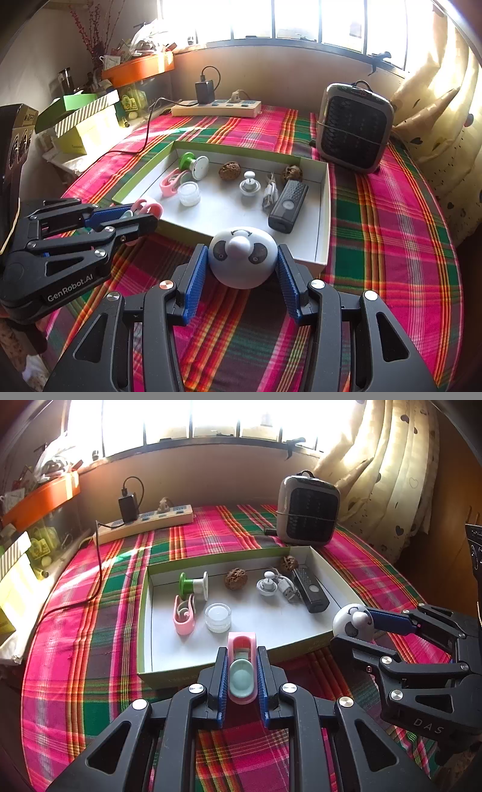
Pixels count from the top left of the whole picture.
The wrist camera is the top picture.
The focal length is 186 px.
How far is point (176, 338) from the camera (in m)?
0.123
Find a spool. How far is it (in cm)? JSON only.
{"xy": [193, 162], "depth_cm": 24.6}
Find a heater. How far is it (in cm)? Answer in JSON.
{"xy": [355, 130], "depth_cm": 22.0}
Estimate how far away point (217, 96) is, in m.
0.584
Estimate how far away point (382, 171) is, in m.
0.271
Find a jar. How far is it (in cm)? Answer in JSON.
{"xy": [189, 194], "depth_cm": 21.7}
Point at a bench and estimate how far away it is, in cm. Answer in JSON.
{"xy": [392, 235], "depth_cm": 17.8}
